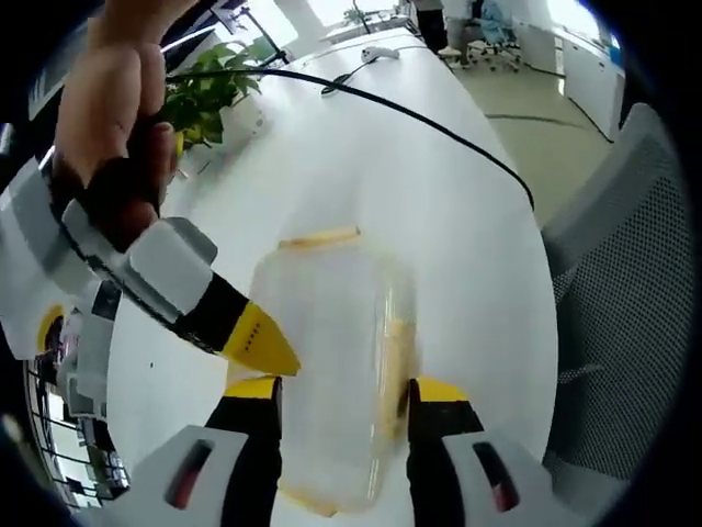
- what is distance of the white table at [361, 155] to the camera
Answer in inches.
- It's roughly 11.7 inches from the lens.
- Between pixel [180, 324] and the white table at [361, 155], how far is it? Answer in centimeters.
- It's about 30.2 centimeters.
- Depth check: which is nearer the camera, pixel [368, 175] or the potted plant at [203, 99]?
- Pixel [368, 175] is in front.
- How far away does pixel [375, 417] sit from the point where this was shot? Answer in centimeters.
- Around 16.0 centimeters.
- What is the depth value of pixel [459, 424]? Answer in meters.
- Close to 0.064 meters.
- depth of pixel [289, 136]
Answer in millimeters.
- I'd say 422 millimeters.
